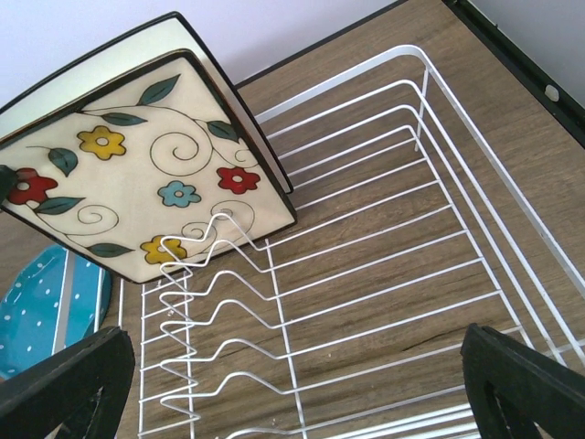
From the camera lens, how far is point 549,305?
26.6 cm

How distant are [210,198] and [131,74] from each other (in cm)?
13.5

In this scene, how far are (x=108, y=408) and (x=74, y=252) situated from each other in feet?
1.11

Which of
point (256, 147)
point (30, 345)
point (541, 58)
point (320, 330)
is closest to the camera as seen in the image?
point (256, 147)

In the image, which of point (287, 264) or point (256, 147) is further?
point (287, 264)

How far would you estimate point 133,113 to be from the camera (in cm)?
25.5

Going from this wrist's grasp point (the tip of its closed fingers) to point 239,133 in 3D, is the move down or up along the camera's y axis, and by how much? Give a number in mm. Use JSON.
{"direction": "up", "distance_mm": 102}

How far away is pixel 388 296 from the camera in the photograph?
13.72 inches

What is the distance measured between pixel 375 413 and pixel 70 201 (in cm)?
32.8

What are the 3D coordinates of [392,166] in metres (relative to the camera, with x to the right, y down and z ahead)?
(0.117, -0.061, 0.411)

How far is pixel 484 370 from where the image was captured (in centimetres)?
8.3

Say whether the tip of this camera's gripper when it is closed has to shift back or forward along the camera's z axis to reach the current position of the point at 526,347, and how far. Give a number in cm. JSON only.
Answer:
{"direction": "back", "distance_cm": 2.0}

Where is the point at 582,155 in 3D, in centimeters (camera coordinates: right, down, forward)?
(28.2, -6.1, 34.1)

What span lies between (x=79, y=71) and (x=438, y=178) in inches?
13.82

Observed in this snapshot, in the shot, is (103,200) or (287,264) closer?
(103,200)

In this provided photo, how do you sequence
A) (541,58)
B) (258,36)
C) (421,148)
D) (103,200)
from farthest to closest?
(258,36) > (541,58) > (421,148) > (103,200)

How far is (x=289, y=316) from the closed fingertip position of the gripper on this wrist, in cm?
28.9

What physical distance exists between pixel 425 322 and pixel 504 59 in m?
0.34

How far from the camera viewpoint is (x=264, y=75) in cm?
59.2

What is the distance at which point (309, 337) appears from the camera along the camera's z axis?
0.36 m

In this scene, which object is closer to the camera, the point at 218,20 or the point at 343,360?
the point at 343,360

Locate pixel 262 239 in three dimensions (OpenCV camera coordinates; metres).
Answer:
(-0.031, 0.022, 0.401)

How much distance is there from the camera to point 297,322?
0.37 m

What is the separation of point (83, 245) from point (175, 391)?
0.18 m

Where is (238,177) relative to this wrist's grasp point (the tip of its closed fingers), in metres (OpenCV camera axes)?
(-0.049, -0.072, 0.225)

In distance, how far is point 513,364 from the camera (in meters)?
0.07

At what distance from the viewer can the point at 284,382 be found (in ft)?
1.14
